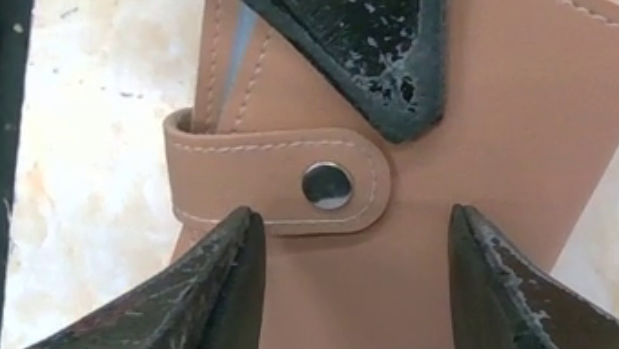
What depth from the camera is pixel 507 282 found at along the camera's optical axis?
10.6 cm

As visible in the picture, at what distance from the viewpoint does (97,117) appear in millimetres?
249

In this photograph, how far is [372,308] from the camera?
0.157 metres

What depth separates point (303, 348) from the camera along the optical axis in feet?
0.539

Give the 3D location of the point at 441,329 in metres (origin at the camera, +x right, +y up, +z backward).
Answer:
(0.026, -0.030, -0.155)

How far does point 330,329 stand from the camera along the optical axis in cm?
16.1

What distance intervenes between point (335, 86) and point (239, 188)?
31mm

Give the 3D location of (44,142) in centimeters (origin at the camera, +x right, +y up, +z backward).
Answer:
(-8.0, 1.0, -24.8)

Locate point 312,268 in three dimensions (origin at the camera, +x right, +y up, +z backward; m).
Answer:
(0.001, -0.018, -0.158)

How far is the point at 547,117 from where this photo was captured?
0.443 feet

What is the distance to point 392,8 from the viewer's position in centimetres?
13.0

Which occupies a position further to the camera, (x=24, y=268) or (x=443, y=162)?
(x=24, y=268)

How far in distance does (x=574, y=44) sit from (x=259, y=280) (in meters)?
0.069

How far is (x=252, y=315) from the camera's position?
0.138 metres

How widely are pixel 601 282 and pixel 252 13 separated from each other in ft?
0.538

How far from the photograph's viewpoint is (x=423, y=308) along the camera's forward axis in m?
0.154

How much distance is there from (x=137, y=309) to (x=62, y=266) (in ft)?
0.513

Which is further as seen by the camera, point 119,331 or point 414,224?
point 414,224

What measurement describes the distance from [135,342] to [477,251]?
5.7cm

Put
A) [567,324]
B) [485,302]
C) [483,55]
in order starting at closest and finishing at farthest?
1. [567,324]
2. [485,302]
3. [483,55]

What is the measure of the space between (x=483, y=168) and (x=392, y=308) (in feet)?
0.113

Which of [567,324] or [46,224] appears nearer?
[567,324]

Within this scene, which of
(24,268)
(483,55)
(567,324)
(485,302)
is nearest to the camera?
(567,324)
